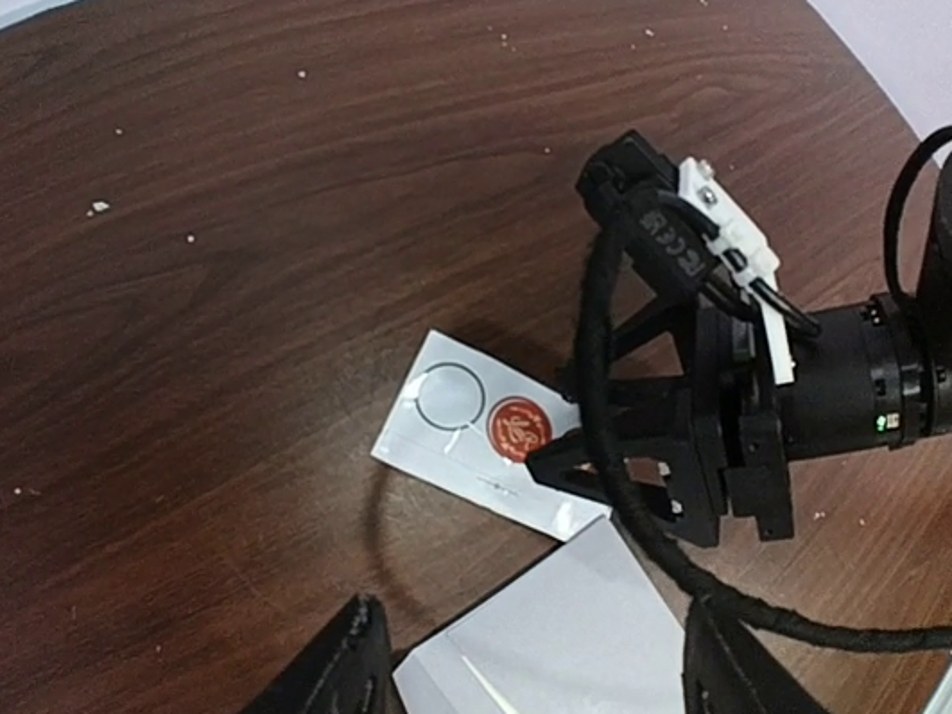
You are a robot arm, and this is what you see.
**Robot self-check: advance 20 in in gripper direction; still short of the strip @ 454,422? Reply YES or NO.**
NO

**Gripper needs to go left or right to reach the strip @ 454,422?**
left

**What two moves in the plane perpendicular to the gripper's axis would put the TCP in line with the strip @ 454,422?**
left by 1.5 in, then down by 2.8 in

